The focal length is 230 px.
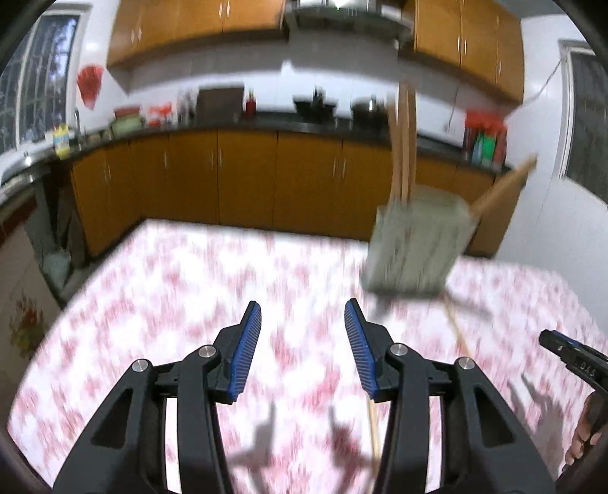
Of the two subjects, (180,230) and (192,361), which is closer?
(192,361)

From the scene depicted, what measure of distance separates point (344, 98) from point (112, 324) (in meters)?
1.90

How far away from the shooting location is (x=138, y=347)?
0.20m

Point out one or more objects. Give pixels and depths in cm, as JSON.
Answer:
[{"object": "grey-green perforated utensil holder", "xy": [418, 243], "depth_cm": 25.5}, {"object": "pink floral cloth", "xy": [171, 304], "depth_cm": 26.2}]

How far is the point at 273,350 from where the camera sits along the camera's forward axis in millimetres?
232

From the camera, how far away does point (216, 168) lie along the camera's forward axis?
4.386ft

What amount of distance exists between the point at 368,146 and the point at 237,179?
813mm

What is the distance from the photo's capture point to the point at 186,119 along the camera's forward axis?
156.1 cm

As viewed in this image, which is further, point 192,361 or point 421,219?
point 421,219

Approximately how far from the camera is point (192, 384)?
0.188 ft

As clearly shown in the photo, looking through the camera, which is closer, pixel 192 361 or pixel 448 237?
pixel 192 361

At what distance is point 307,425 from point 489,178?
180.7 centimetres

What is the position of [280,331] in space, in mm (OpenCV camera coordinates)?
(-26, 96, 256)

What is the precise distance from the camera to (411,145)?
0.566 ft

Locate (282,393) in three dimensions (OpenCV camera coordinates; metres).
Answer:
(-0.020, 0.139, 0.191)

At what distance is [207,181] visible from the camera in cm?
138.6

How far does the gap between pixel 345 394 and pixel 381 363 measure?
0.16 m

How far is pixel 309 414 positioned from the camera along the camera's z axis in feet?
0.57
